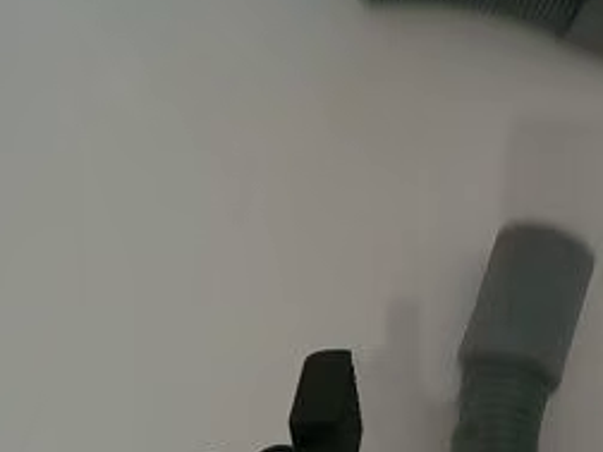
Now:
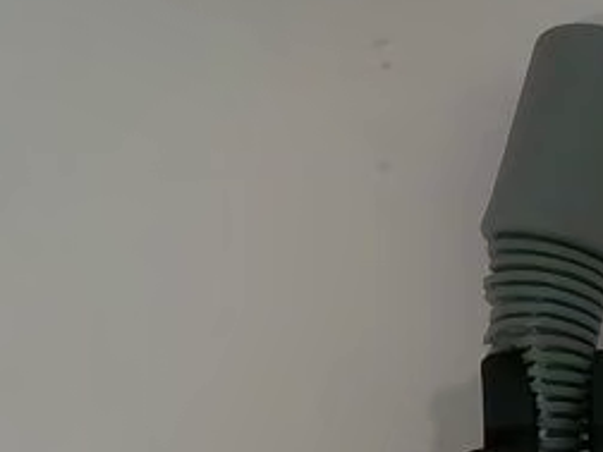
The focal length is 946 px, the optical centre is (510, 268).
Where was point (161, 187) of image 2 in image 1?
[212, 274]
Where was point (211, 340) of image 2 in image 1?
[233, 401]
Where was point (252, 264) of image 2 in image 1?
[275, 349]
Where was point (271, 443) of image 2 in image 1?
out of view
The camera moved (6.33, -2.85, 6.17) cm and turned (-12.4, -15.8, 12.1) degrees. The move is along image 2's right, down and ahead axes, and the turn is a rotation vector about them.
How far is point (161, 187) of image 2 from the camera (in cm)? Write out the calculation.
Same point in image 1: (212, 274)
Lens distortion: small
Without the rotation = (212, 274) rotated by (12.4, 15.8, -12.1) degrees = (465, 105)
Parallax in x = 465 − 161 = 304 px
Pixels from centre = 465 − 510 = -45 px
Depth = (focal length × move right − pixels from centre × move ahead) ÷ parallax = (946 × 6.33 − (-45) × 6.17) ÷ 304 = (5988.18 − (-277.65)) ÷ 304 = 6265.83 ÷ 304 = 20.6 cm
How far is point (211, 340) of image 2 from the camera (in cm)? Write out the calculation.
Same point in image 1: (233, 401)
Lens distortion: small
Without the rotation = (233, 401) rotated by (12.4, 15.8, -12.1) degrees = (513, 220)
Parallax in x = 513 − 211 = 302 px
Pixels from centre = 513 − 510 = 3 px
Depth = (focal length × move right − pixels from centre × move ahead) ÷ parallax = (946 × 6.33 − 3 × 6.17) ÷ 302 = (5988.18 − 18.51) ÷ 302 = 5969.67 ÷ 302 = 19.8 cm
